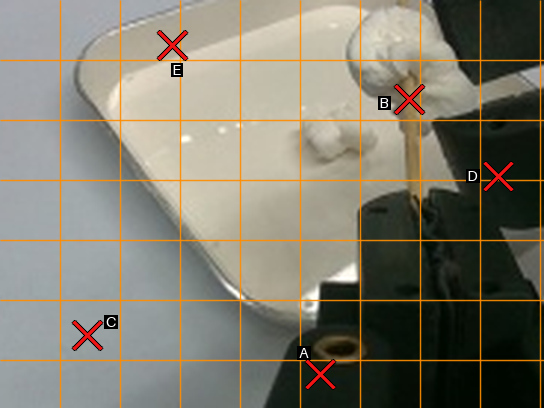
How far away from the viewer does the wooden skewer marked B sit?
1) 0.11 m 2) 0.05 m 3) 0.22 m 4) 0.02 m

1

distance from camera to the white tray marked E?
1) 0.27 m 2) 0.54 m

1

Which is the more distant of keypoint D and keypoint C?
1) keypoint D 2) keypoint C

2

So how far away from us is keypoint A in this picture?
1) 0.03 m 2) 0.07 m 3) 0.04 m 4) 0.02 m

2

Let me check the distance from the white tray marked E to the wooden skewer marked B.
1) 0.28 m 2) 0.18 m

2

